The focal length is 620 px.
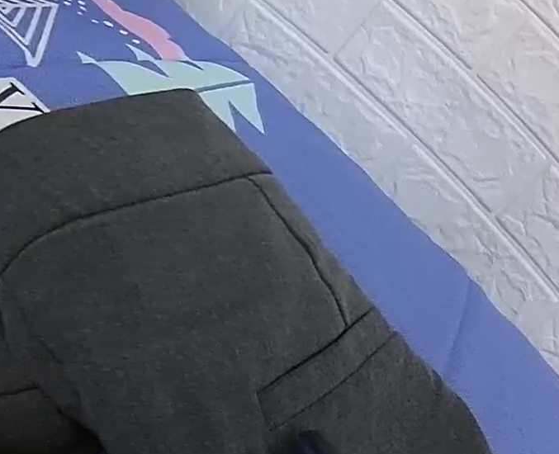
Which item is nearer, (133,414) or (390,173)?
(133,414)

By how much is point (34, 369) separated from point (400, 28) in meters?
0.439

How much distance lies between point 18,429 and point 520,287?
47.1 cm

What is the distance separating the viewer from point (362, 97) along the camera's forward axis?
0.517 meters

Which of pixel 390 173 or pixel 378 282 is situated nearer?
pixel 378 282

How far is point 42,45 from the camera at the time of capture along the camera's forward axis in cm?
29.5

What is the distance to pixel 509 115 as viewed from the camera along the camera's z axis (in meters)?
0.478

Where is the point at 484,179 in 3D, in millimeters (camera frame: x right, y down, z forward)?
(173, -43, 499)

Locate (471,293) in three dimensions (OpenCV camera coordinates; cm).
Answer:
(14.4, 4.7, 44.0)

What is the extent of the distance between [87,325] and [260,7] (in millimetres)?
448

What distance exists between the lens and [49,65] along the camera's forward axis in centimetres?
28.5

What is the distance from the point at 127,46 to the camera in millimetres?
360

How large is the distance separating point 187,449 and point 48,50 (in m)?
0.240

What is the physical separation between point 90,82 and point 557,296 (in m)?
0.418

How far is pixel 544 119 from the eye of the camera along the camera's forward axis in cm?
46.8

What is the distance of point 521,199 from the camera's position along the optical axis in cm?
49.1

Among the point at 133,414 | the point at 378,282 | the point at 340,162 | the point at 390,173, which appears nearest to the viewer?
the point at 133,414

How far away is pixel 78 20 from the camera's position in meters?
0.348

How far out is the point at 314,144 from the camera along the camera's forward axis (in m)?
0.449

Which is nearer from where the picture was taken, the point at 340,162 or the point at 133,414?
the point at 133,414

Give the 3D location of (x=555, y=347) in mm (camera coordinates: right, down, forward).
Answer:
(253, 103, 511)

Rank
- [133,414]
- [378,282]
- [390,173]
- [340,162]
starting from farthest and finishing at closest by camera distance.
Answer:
1. [390,173]
2. [340,162]
3. [378,282]
4. [133,414]
